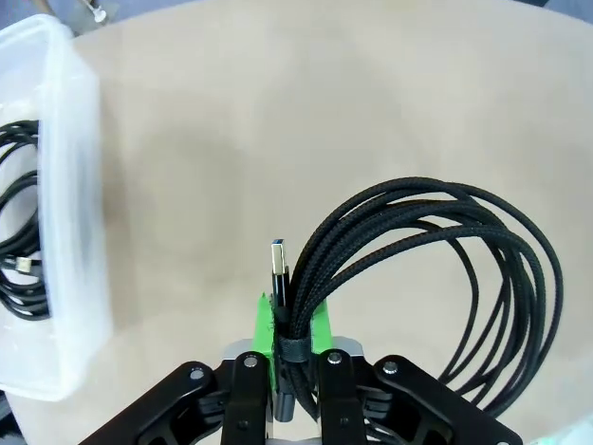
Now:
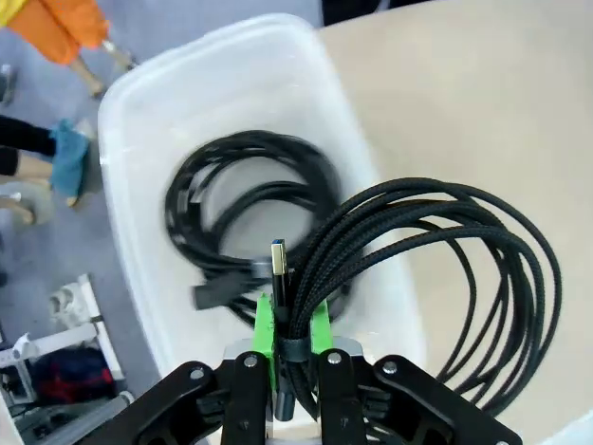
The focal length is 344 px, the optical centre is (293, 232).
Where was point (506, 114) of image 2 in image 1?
[315, 135]
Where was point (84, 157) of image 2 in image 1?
hidden
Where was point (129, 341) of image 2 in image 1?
hidden
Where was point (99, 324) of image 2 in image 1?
hidden
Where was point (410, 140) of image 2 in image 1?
[180, 149]
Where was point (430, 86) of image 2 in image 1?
[226, 89]
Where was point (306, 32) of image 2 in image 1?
[53, 35]
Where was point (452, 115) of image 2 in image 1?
[239, 126]
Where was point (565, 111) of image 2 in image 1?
[416, 145]
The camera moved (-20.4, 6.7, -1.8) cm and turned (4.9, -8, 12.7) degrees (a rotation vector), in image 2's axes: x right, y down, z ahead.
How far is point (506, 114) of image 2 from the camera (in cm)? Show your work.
In image 1: (315, 135)
Lens distortion: too large to triangulate
Estimated depth ≈ 33.6 cm
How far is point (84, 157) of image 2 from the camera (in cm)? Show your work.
In image 1: hidden, so can't triangulate
Estimated depth ≈ 139.1 cm
